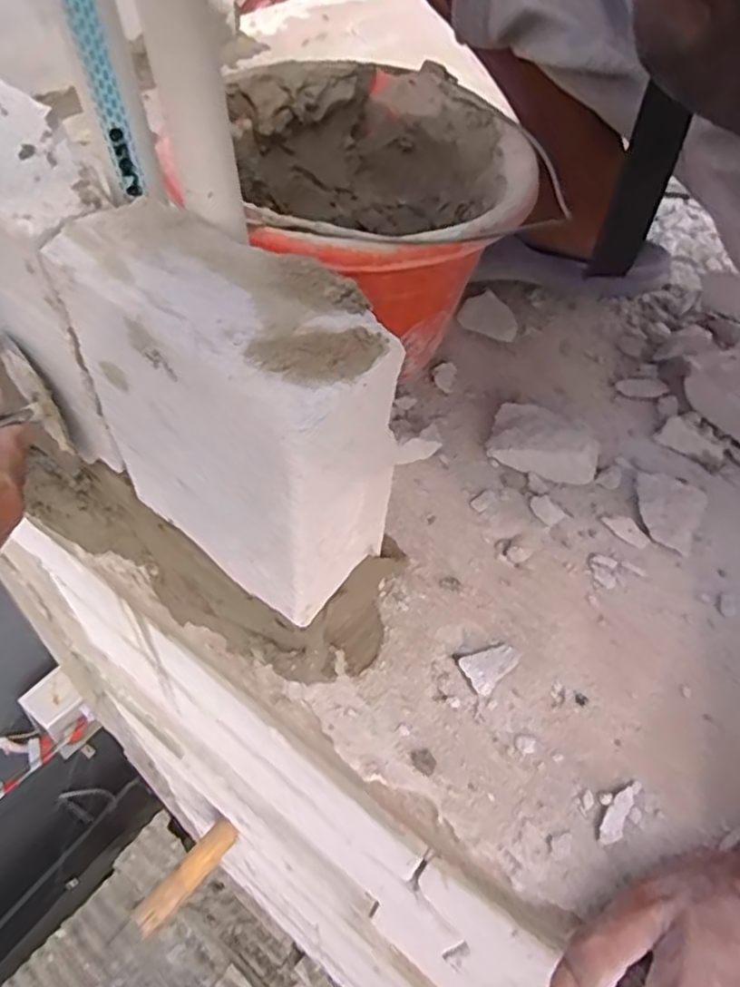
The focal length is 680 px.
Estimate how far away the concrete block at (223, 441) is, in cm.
33.6
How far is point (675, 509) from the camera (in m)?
0.464
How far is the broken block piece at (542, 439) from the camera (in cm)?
47.7
